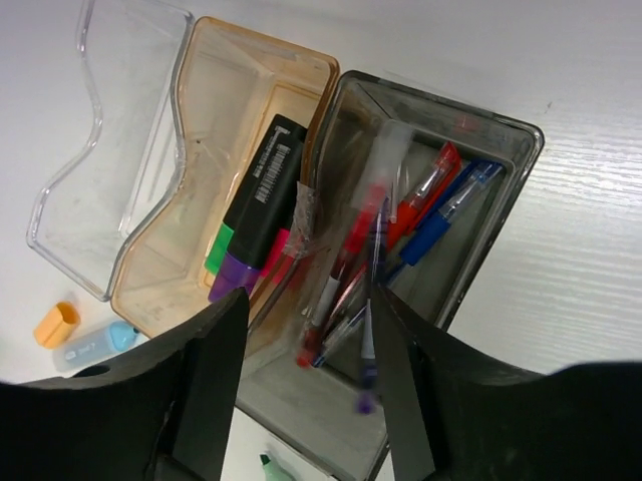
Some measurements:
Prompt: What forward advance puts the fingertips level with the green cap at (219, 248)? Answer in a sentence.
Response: Counting only the direction the gripper points, the green cap at (219, 248) is ahead of the jaw tips by 73 millimetres.

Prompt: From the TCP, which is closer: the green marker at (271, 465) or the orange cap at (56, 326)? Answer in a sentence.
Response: Considering the green marker at (271, 465) and the orange cap at (56, 326), the one nearest the gripper tips turns out to be the green marker.

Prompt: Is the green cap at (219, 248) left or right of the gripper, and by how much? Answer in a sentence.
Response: The left/right gap between the gripper fingers and the green cap at (219, 248) measures 58 millimetres left.

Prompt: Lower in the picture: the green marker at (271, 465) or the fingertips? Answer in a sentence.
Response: The green marker at (271, 465) is lower in the picture.

